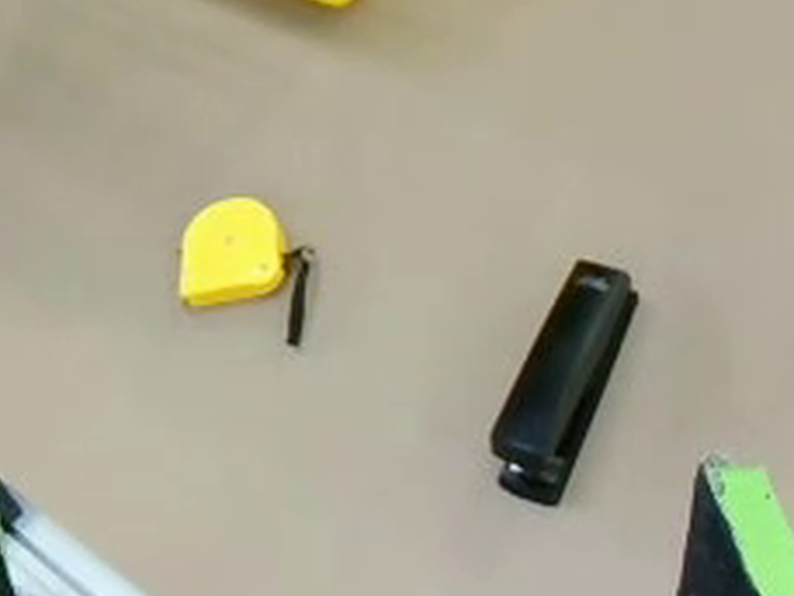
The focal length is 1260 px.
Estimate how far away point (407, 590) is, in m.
0.590
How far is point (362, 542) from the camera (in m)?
0.611
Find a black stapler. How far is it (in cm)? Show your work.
Pixel: (546, 421)
Edge pixels: (515, 494), (605, 269)
Span in pixels = √((605 − 515)² + (494 − 269)²) = 242 px
Actual span ≈ 11.9 cm
Distance = focal length × actual span / span in pixels = 1260 × 11.9 / 242 = 62.0 cm
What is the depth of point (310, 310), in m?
0.696
